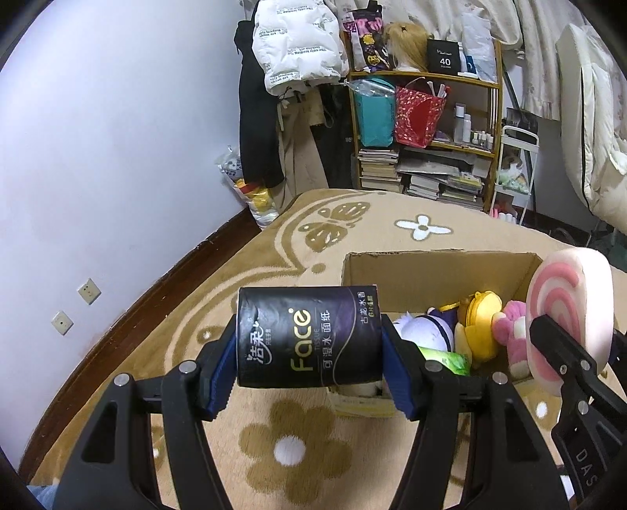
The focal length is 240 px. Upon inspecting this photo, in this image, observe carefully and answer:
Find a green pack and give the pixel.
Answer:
(447, 358)

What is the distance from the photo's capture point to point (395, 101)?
809mm

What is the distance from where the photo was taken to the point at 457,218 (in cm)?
44.6

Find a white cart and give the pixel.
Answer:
[513, 168]

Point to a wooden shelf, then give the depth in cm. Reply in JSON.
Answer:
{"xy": [462, 149], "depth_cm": 83.4}

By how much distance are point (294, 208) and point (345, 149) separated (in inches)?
28.86

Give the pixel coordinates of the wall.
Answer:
(98, 156)

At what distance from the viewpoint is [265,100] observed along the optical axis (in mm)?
863

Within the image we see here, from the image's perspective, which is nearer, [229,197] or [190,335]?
[190,335]

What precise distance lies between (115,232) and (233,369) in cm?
103.6

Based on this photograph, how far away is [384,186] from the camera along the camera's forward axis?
1.12 metres

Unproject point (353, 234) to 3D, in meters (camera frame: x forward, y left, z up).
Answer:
(0.447, -0.081, 0.040)

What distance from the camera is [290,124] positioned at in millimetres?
962

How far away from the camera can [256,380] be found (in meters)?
0.09

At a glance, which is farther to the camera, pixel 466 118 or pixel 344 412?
pixel 466 118

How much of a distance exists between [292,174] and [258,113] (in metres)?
0.35

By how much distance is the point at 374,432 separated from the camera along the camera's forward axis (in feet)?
0.64

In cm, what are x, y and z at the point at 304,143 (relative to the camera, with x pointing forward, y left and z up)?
(104.6, 2.5, 52.5)

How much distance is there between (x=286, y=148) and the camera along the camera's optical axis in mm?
1049

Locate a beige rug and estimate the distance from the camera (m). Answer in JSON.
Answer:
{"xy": [298, 454], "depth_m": 0.186}

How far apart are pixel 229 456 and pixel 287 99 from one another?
112.7 cm

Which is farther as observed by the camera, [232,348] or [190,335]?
[190,335]

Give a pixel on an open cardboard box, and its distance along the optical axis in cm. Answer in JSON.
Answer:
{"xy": [431, 270], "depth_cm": 23.7}
